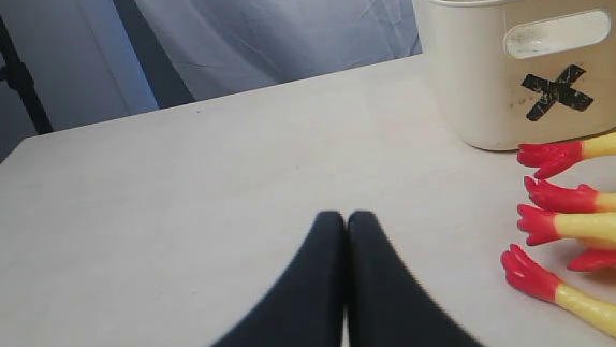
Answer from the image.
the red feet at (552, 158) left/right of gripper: right
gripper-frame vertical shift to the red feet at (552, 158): down 7.7 cm
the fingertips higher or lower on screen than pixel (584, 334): higher
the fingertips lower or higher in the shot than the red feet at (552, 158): lower
